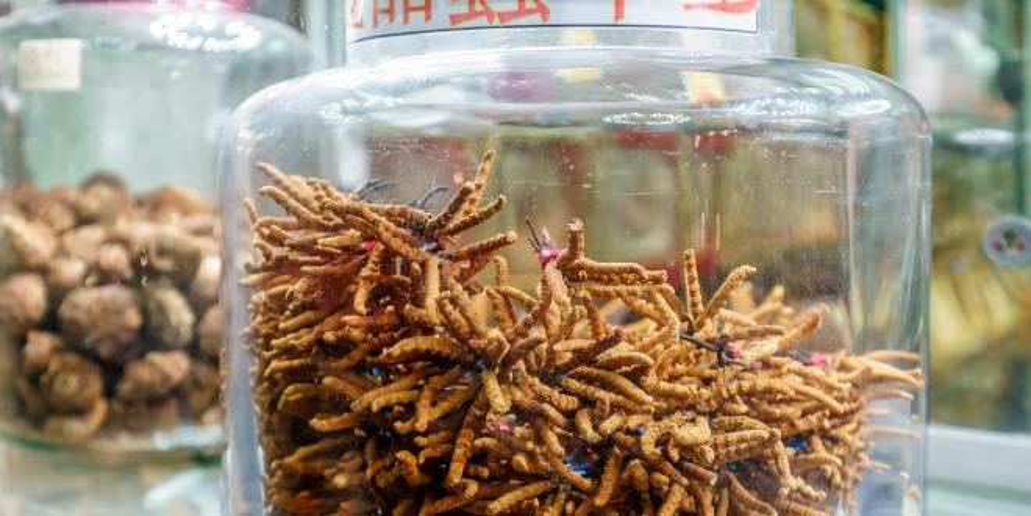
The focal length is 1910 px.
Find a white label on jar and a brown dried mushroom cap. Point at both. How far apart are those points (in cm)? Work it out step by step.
White label on jar: at (50, 64), depth ≈ 100.9 cm
Brown dried mushroom cap: at (103, 321), depth ≈ 96.0 cm
Gap in the image plane ≈ 13.9 cm
Depth gap = 100.9 − 96.0 = 4.9 cm
Distance = √(gap in the image plane² + depth gap²) = √(13.9² + 4.9²) = 14.7 cm
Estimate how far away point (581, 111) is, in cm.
74.3
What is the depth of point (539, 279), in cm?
72.9
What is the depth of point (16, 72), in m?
1.013
